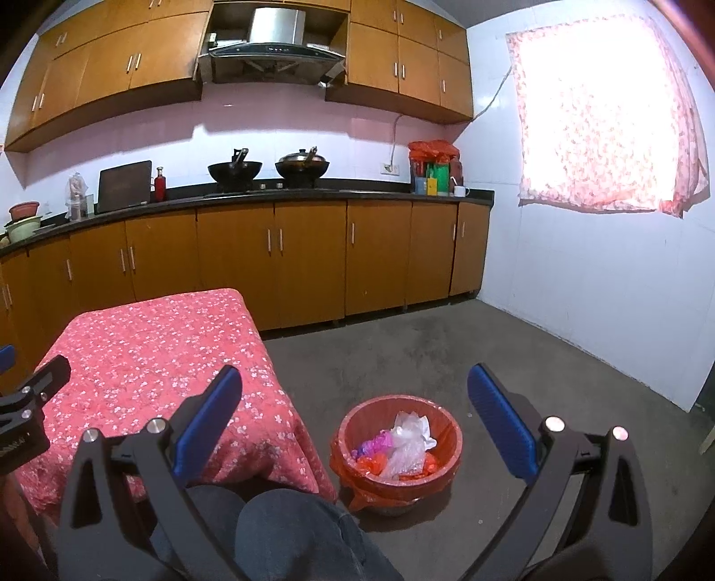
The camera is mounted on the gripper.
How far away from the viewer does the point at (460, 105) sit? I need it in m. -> 1.701 m from the camera.
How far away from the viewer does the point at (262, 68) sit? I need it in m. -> 1.211 m from the camera.
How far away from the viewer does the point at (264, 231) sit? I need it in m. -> 1.261 m from the camera.
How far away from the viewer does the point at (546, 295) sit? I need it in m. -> 1.525 m from the camera.
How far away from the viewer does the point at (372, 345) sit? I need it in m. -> 1.449 m from the camera.
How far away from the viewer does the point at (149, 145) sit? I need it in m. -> 1.238 m from the camera.
